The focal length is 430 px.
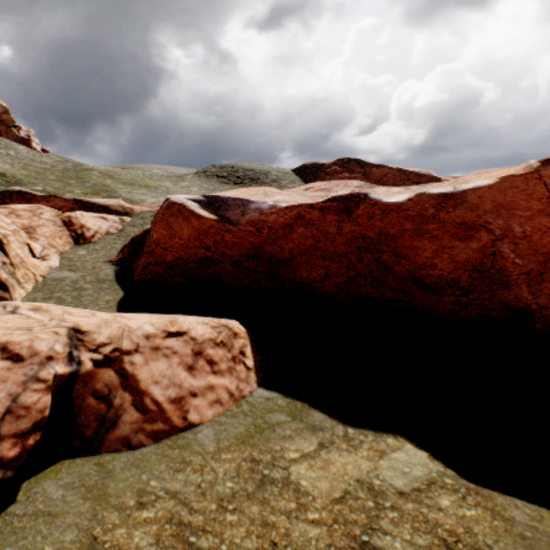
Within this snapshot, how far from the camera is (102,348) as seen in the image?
14.7m

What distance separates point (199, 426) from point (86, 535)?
4934 millimetres

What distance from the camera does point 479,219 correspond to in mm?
20604

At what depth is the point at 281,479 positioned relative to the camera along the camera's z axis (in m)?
13.4

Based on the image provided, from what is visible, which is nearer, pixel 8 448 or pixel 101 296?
pixel 8 448

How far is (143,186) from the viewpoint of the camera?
57249 millimetres

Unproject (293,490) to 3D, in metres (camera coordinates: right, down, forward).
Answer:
(0.44, 5.93, 13.07)

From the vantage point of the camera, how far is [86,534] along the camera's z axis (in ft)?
35.2

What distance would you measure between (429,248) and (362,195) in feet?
13.3

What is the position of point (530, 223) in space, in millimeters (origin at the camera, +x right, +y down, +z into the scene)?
(11634, -2517, 20969)

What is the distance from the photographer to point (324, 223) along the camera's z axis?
76.1ft

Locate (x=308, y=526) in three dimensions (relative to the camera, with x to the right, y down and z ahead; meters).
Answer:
(0.77, 6.31, 12.05)

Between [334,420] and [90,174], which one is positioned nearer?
[334,420]

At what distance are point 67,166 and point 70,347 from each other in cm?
5916

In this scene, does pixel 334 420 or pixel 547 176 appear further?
pixel 547 176

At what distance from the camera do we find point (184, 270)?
26.7m

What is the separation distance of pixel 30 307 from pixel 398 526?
13.9 metres

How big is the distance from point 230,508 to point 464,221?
15674 millimetres

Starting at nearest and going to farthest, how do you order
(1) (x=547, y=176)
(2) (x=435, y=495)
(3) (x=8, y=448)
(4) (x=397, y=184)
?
(3) (x=8, y=448), (2) (x=435, y=495), (1) (x=547, y=176), (4) (x=397, y=184)

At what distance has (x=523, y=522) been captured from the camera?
1300cm

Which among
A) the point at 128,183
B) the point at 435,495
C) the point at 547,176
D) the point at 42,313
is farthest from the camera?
the point at 128,183

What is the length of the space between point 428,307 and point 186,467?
15.7 meters

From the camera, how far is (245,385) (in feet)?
56.6
